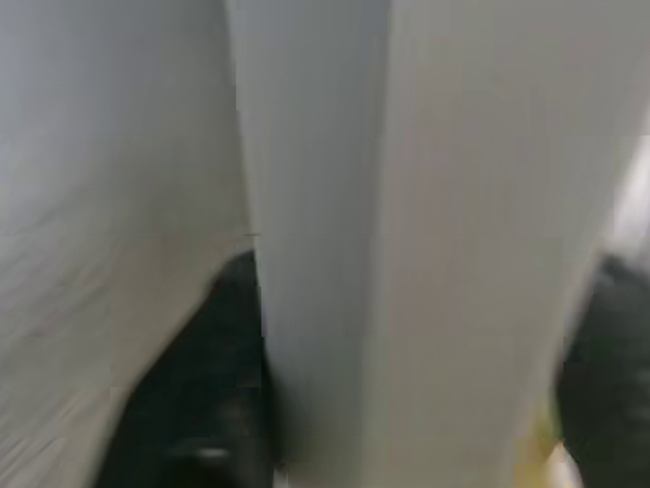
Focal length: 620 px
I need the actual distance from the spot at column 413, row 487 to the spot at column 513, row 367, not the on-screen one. 2.1cm
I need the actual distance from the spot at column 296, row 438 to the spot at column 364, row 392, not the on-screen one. 1.5cm
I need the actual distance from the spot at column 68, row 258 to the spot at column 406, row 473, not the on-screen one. 5.2cm
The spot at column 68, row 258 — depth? 8.5cm
